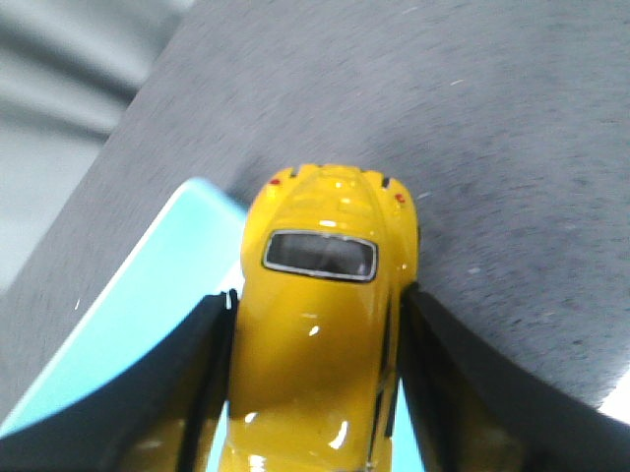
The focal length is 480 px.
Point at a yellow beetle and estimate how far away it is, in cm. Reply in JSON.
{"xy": [331, 238], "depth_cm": 11.1}
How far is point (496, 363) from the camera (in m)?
0.084
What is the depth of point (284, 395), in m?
0.104
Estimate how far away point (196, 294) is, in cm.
35.4
